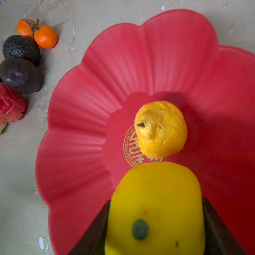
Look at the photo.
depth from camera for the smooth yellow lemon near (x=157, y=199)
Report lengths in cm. 6.6 cm
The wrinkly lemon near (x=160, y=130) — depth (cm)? 11.8 cm
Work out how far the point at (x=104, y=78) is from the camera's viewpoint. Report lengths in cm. 20.2 cm
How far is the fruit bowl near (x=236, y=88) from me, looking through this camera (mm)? 102 mm
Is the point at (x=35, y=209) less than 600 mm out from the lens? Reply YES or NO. YES
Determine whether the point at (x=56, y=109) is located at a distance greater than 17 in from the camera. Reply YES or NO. NO
